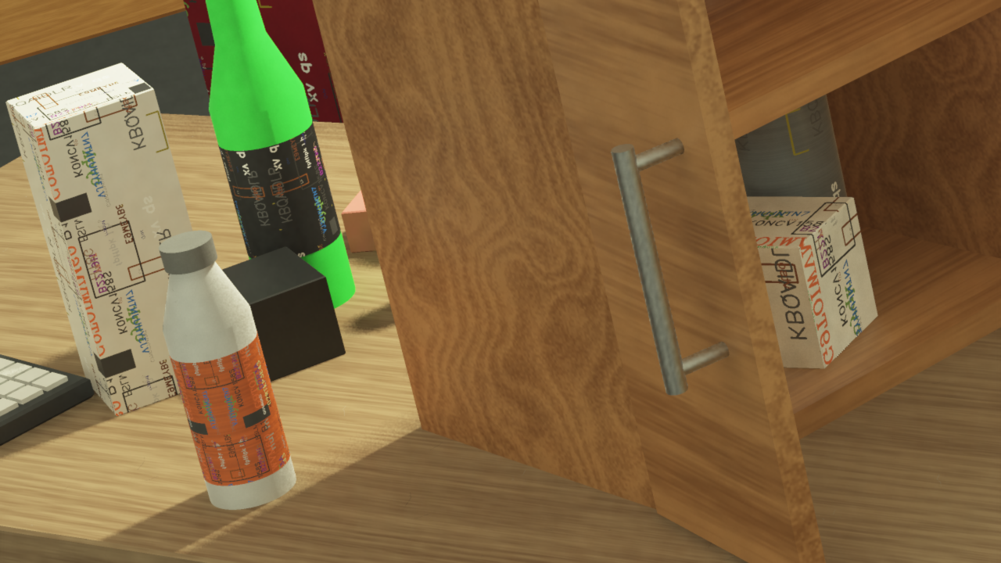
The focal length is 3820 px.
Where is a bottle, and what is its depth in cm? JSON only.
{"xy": [222, 378], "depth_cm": 210.2}
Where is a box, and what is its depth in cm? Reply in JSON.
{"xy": [288, 310], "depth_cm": 228.6}
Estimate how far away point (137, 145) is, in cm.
225.5
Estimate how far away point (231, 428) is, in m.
2.112
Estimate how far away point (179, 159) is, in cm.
271.9
